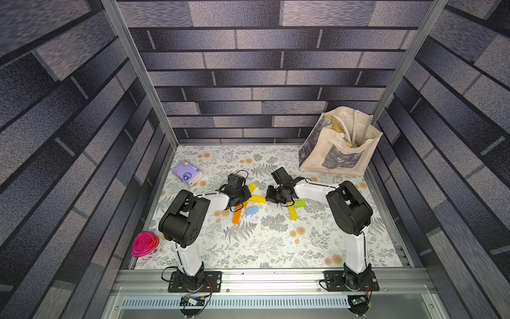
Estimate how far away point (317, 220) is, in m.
0.919
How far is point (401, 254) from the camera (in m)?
0.838
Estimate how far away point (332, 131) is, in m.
0.905
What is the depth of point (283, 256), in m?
0.818
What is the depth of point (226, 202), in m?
0.704
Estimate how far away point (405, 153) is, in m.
0.881
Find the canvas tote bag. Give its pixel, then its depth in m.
(339, 140), 0.889 m
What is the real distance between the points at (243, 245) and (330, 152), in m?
0.600
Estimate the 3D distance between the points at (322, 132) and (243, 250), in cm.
63.8
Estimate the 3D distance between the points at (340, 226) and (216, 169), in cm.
74.5
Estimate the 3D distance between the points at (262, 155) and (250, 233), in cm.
47.5
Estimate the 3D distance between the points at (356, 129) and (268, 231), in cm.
70.4
